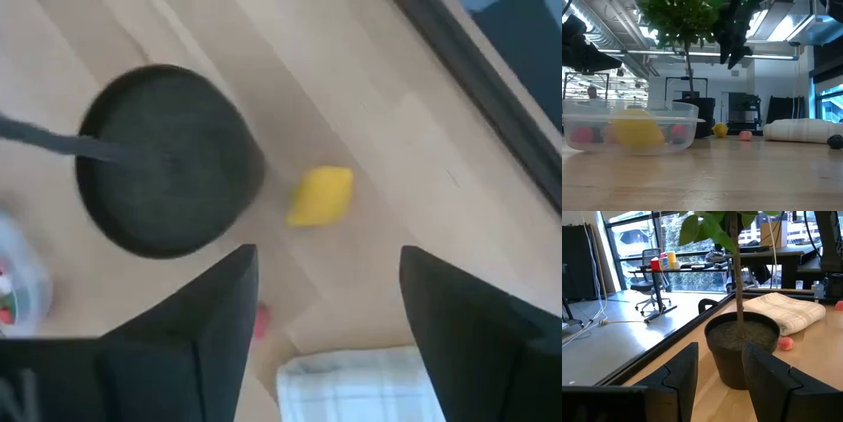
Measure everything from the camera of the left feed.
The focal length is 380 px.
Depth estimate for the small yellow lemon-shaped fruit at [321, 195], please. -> The camera is 29.6 cm from the small yellow lemon-shaped fruit at [321, 195].
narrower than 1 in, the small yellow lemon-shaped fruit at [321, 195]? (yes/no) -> no
